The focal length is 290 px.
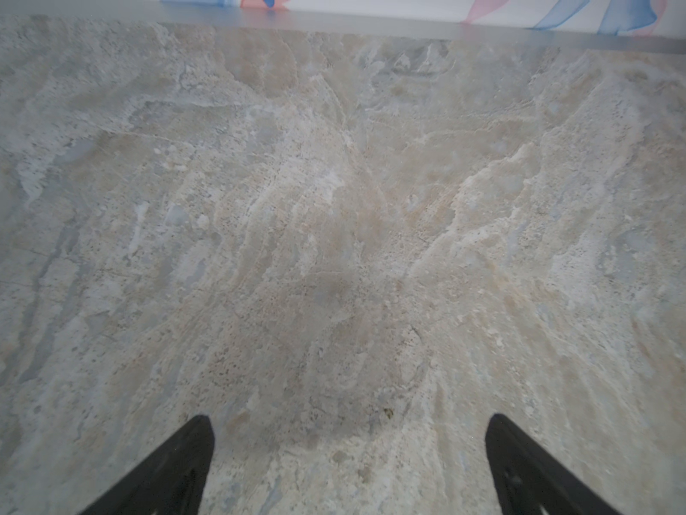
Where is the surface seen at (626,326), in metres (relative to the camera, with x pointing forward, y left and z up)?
(0.166, -0.170, -0.038)

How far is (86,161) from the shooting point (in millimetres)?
152

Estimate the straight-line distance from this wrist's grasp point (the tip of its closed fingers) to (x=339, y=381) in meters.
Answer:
0.043

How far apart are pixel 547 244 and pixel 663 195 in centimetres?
11.1

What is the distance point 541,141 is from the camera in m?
0.198

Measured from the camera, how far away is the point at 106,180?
0.495ft

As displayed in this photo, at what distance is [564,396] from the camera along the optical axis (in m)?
0.149

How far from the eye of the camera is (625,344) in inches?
6.39

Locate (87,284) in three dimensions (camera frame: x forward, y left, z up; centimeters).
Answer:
(13.6, 11.8, -1.2)

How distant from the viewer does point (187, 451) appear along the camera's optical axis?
80mm

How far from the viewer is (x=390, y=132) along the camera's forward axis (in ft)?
0.600

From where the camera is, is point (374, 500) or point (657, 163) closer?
point (374, 500)

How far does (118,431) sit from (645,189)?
338 millimetres

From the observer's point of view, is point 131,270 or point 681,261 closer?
point 131,270

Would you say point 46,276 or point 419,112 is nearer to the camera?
point 46,276

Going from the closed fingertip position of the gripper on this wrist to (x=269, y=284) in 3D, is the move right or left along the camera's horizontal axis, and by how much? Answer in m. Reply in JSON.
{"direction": "left", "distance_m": 0.040}

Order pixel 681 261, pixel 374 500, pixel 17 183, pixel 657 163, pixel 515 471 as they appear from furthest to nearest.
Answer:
pixel 657 163 → pixel 681 261 → pixel 17 183 → pixel 374 500 → pixel 515 471

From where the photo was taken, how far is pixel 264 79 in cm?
18.1

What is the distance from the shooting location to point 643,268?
0.589ft

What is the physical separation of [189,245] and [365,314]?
0.095 metres

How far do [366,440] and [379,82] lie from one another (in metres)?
0.199

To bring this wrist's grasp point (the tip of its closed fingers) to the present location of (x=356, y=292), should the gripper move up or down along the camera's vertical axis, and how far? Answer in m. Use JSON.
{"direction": "up", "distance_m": 0.034}

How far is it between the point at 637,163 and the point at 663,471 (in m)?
0.186

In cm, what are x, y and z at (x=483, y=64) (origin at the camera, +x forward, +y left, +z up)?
(21.2, -10.4, 13.4)

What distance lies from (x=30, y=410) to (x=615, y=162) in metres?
0.355

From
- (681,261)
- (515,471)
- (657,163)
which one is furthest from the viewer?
(657,163)

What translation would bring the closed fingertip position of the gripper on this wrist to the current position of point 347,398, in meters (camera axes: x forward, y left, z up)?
(0.041, 0.001, -0.011)
